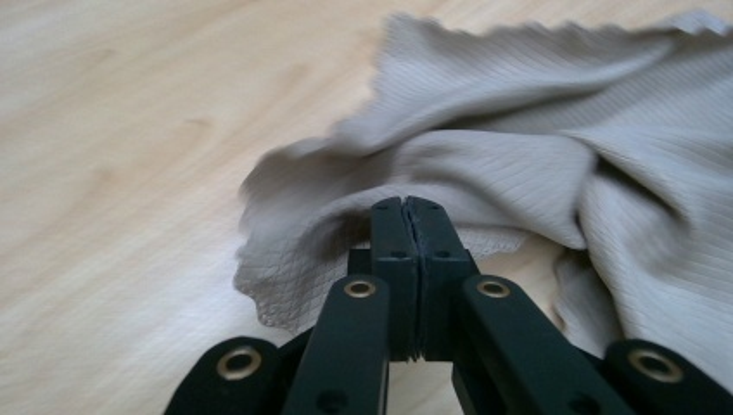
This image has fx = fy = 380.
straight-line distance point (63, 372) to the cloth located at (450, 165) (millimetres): 141
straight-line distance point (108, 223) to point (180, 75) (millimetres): 72
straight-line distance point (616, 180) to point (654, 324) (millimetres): 51
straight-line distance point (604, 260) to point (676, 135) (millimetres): 64
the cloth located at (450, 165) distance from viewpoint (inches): 5
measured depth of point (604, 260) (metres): 0.11
